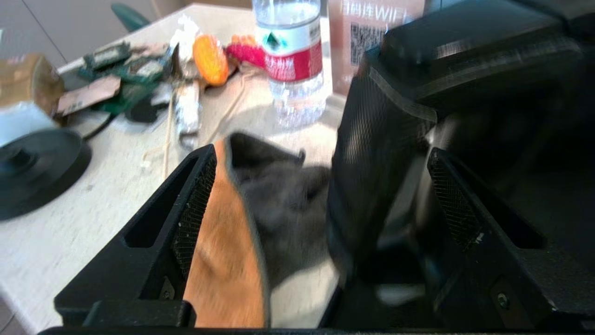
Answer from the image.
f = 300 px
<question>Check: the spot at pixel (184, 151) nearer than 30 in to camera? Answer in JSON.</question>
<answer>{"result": true}</answer>
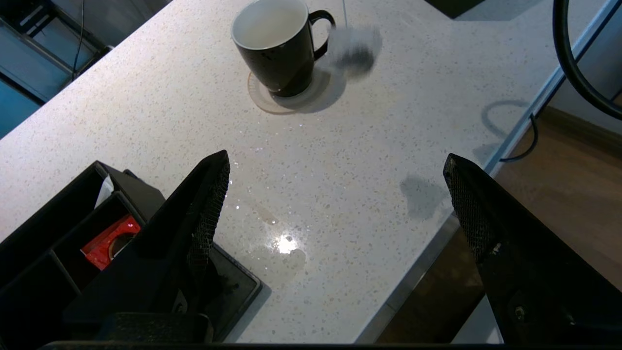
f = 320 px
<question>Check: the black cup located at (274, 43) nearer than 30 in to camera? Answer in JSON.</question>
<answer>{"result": true}</answer>
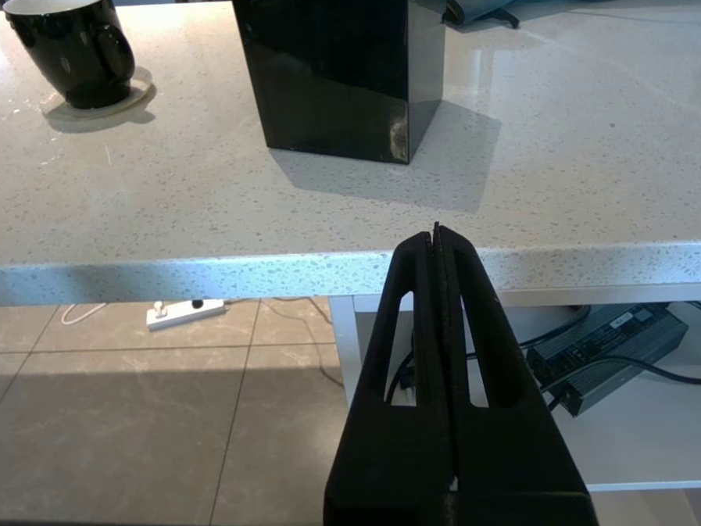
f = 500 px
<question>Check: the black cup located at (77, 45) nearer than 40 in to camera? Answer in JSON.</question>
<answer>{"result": true}</answer>
